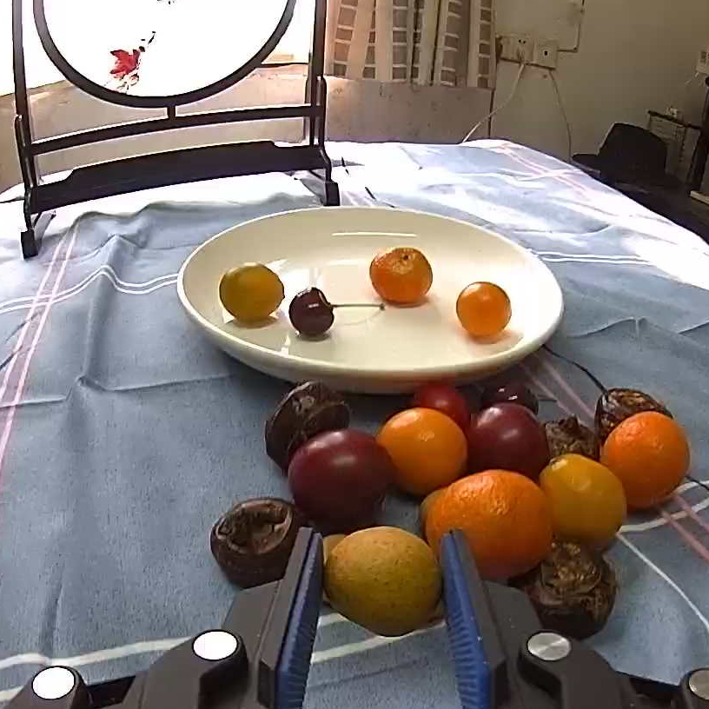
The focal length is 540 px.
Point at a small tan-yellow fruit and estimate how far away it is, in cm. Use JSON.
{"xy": [383, 571], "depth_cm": 11.0}
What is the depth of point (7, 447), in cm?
23.6
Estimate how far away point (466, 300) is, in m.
0.321
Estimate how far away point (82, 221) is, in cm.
48.9
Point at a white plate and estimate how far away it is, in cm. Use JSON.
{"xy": [397, 347], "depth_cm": 32.3}
